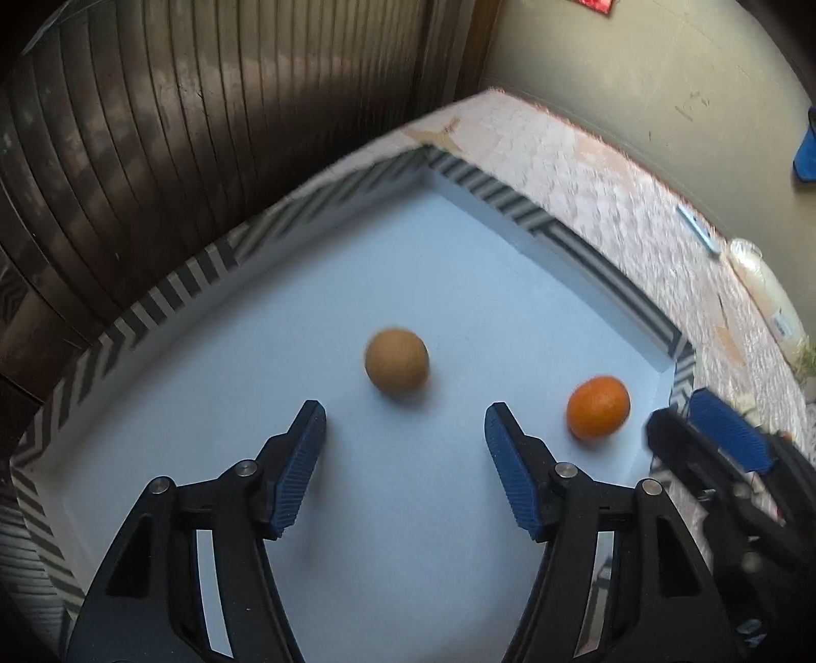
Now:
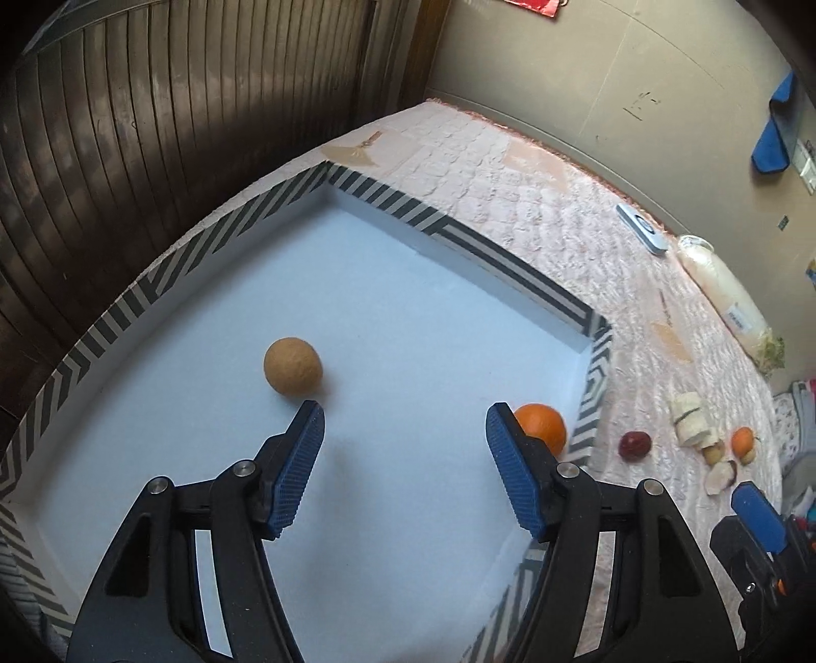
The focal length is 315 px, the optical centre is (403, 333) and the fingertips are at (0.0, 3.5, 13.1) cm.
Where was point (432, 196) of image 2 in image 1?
[525, 189]
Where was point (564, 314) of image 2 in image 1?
[650, 327]
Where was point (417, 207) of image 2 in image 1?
[521, 203]
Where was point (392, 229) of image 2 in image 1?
[493, 223]
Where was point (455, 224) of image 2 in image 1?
[557, 224]
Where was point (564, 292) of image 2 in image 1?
[648, 301]
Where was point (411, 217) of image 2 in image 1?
[514, 212]
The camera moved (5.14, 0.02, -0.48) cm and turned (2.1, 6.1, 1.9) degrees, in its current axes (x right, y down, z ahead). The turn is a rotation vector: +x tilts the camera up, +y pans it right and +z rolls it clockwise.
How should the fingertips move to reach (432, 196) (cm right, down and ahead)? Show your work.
Match in image 1: (525, 189)
Lens distortion: too large to triangulate
Estimated depth ~ 26.1 cm
Right of the camera ~ 2.5 cm
Down from the camera ~ -12.2 cm
Offset = (right, down, depth) - fingertips = (2.5, -12.2, 26.1) - (0.0, 3.5, 13.1) = (2.5, -15.7, 13.0) cm
Between the fingers? no
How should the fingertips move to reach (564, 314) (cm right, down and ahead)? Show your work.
Match in image 1: (650, 327)
Lens distortion: too large to triangulate
Estimated depth ~ 18.1 cm
Right of the camera ~ 10.2 cm
Down from the camera ~ -1.2 cm
Offset = (right, down, depth) - fingertips = (10.2, -1.2, 18.1) - (0.0, 3.5, 13.1) = (10.2, -4.7, 5.0) cm
Between the fingers? no
